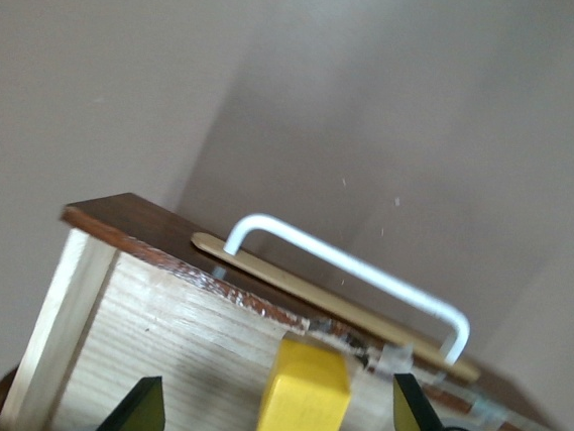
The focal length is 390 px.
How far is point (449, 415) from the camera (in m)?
0.23
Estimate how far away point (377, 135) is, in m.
0.35
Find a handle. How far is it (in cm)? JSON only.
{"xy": [399, 289], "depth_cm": 23.7}
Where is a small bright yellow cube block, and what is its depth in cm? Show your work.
Position in the image: (306, 397)
Edge pixels: (266, 386), (345, 409)
Span in the image = sqrt((345 - 266)^2 + (409 - 386)^2) = 82 px
Real span: about 4.9 cm
Depth = focal length * real span / span in the image = 390 * 4.9 / 82 = 23.3 cm
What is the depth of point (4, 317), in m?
0.40
